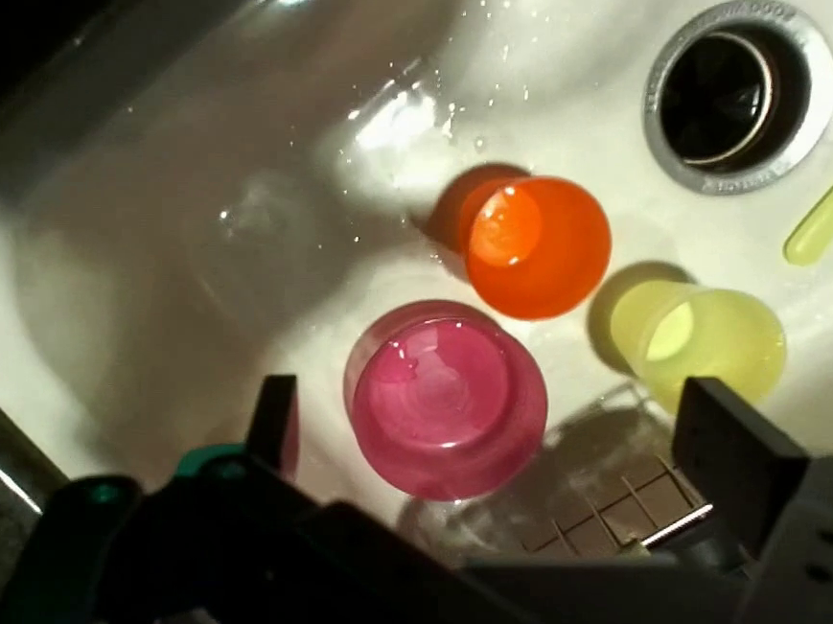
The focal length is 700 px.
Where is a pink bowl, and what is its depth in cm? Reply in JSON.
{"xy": [447, 404], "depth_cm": 46.9}
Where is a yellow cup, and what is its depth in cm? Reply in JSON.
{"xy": [701, 337], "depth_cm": 43.4}
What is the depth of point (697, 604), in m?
0.088
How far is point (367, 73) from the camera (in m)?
0.412
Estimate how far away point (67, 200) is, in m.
0.284
